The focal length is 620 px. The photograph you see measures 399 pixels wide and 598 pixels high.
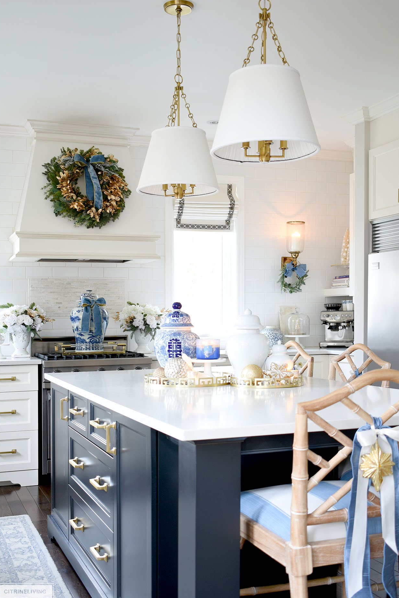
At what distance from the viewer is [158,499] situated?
1920 mm

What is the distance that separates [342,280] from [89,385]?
3.77 meters

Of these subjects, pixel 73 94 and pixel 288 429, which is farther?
pixel 73 94

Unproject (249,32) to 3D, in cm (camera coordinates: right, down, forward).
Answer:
(29, -151, 349)

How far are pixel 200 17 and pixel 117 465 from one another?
2390 mm

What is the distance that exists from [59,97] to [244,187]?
2.02 metres

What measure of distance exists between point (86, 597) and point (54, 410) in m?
0.99

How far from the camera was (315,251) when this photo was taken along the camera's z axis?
20.0 feet

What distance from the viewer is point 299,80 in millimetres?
2115

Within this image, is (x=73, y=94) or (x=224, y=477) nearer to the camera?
(x=224, y=477)

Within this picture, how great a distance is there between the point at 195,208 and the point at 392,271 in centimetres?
208

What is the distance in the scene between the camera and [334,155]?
6081 mm

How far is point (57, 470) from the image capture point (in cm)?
320

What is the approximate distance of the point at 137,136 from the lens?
5.42 meters

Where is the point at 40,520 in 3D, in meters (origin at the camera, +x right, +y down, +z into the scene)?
(-0.94, 1.31, 3.65)

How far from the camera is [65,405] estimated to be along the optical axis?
3.01m

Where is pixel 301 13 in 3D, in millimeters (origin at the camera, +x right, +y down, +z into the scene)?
(541, -1514, 3263)

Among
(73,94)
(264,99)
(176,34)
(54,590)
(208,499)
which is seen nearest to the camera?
(208,499)

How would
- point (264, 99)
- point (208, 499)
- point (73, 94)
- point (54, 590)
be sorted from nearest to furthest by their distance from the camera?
point (208, 499)
point (264, 99)
point (54, 590)
point (73, 94)

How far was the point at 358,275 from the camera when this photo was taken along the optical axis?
4891mm

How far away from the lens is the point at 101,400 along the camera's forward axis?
7.34ft

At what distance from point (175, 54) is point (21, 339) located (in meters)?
2.42
